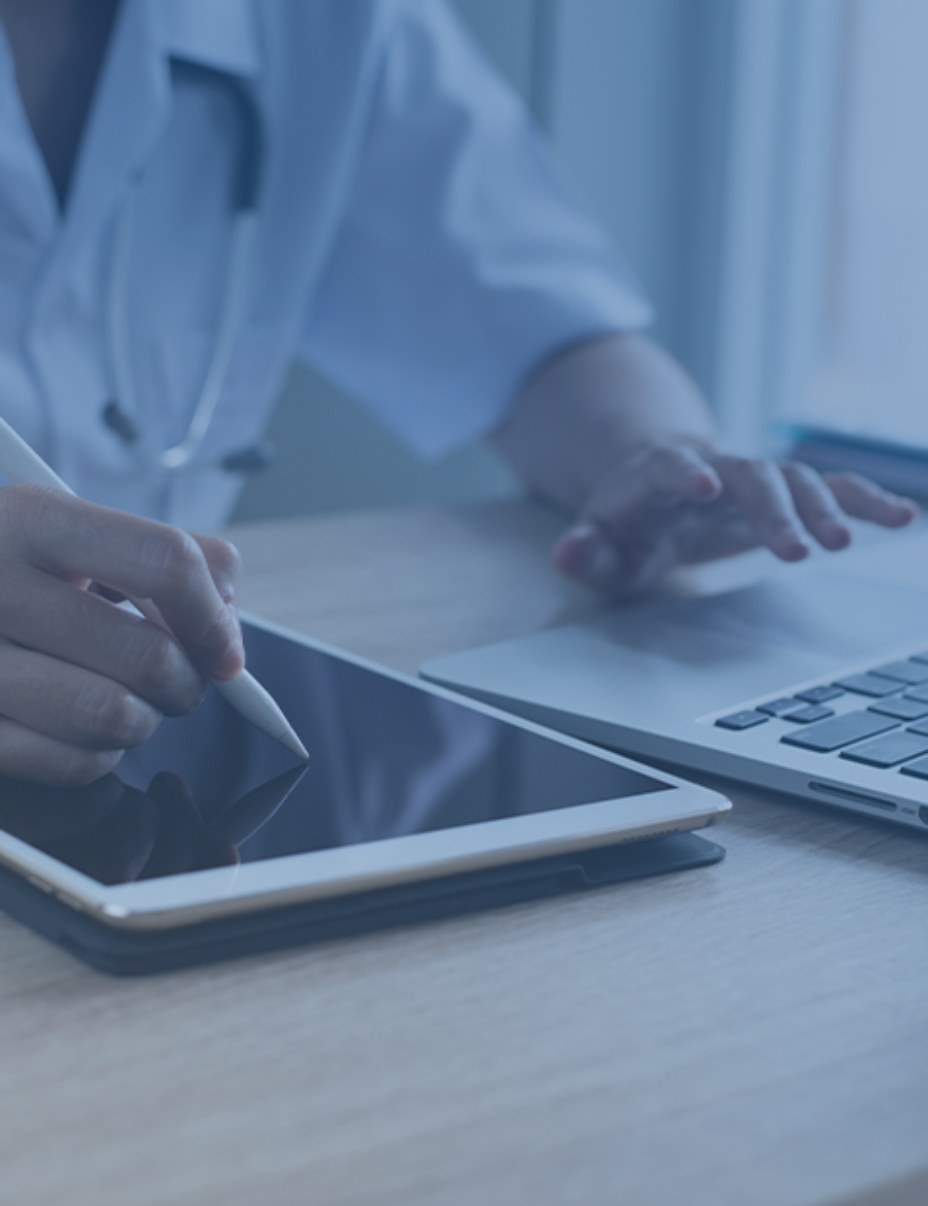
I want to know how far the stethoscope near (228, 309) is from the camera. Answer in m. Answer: Maybe 1.42 m.
